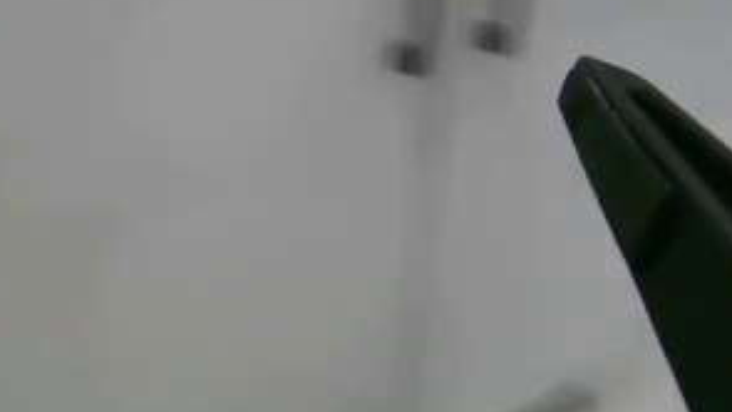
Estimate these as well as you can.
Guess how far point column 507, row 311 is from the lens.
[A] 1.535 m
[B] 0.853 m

B

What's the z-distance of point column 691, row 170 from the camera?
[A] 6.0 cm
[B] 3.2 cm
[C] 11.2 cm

C

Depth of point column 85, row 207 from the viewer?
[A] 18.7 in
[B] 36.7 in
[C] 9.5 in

A

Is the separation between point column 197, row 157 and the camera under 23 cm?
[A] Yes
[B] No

B

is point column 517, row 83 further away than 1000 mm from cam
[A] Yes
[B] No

B

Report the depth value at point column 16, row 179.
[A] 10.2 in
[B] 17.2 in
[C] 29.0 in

B

